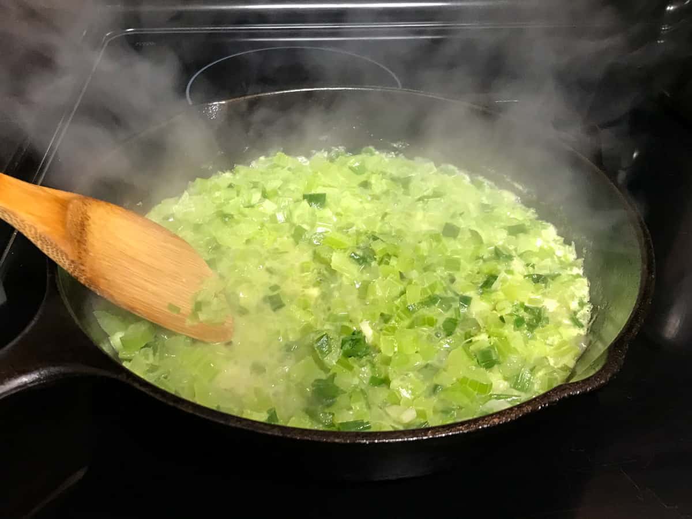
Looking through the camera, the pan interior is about 41.5 centimetres away.
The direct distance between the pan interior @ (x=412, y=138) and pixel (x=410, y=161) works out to 1.3 centimetres.
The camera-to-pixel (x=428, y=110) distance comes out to 39.3 centimetres.
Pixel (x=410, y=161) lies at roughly 42.3 centimetres from the camera.
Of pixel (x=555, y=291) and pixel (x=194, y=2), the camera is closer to pixel (x=555, y=291).
